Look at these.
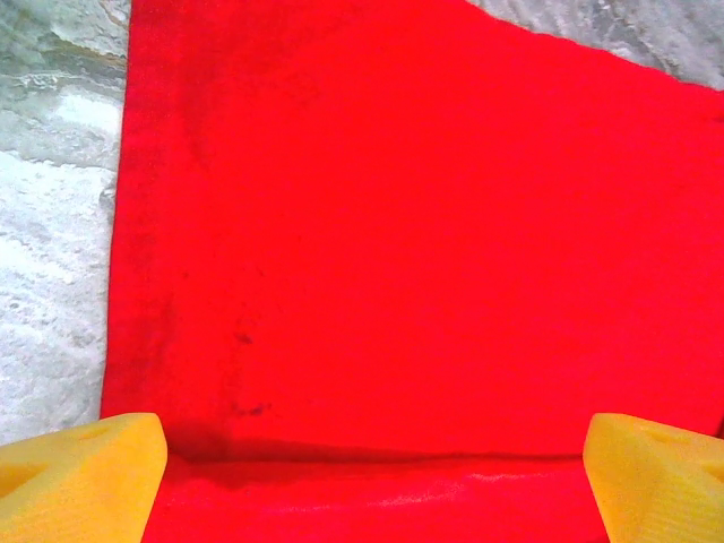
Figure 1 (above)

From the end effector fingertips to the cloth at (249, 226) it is 13.4 centimeters.
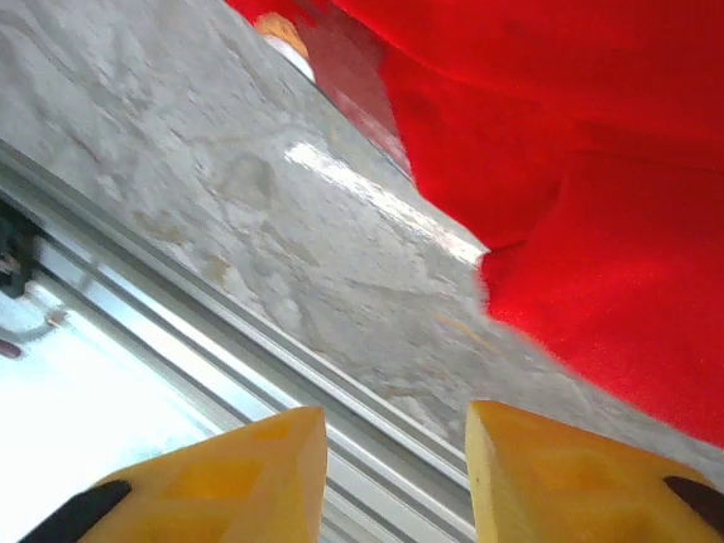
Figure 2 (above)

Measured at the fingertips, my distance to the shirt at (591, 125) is 13.4 centimeters.
